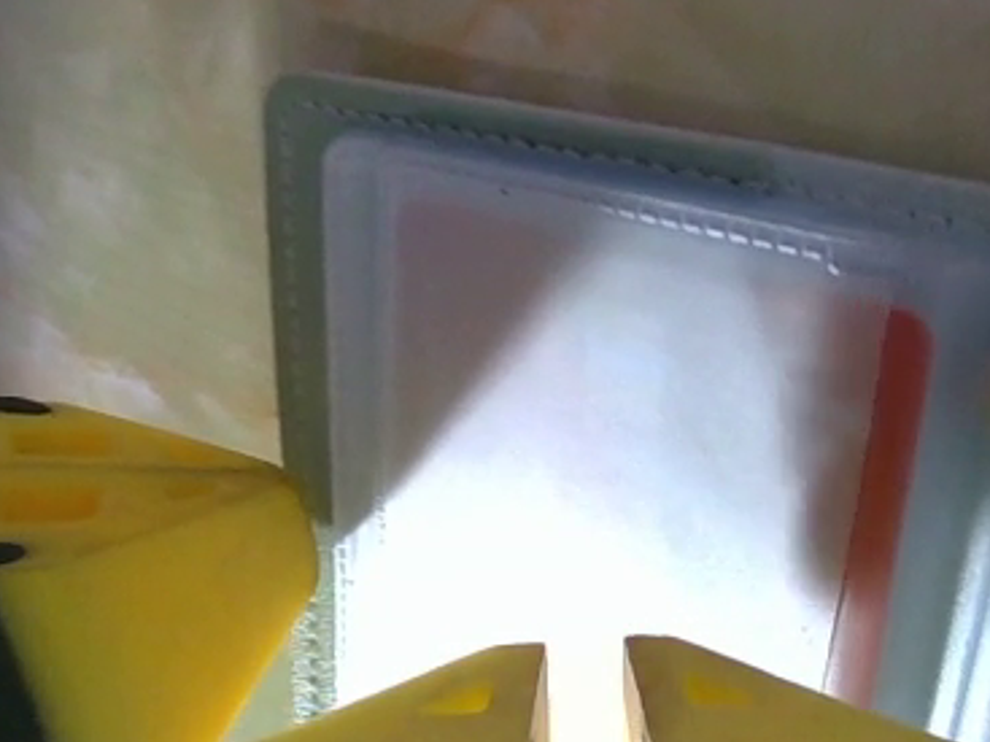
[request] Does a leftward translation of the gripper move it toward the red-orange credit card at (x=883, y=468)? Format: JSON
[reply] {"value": false}
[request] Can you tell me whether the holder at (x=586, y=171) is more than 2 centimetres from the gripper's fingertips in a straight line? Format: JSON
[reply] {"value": true}
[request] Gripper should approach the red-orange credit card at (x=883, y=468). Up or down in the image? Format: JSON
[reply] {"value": "up"}
